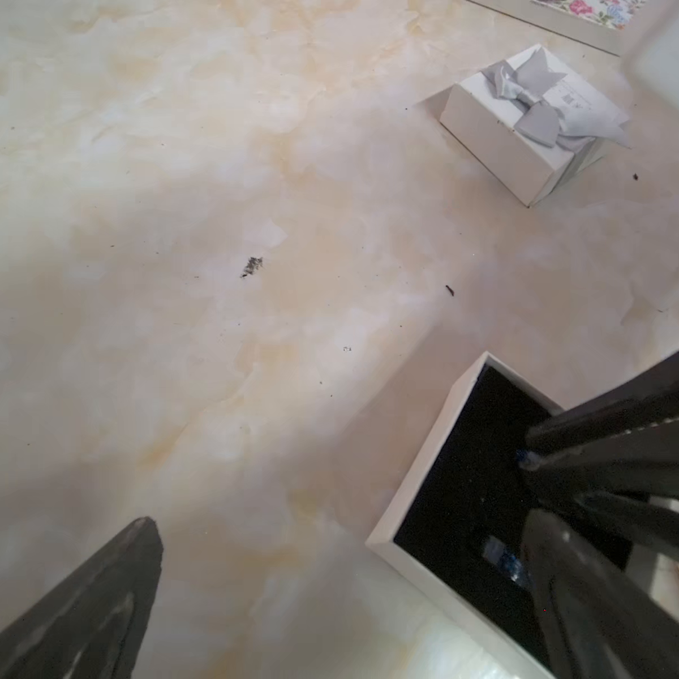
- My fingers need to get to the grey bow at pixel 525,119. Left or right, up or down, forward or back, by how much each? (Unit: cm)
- The fingertips will meet the grey bow at pixel 525,119 after a gripper-frame move of 10.1 cm to the right, 8.8 cm up and 16.8 cm forward.
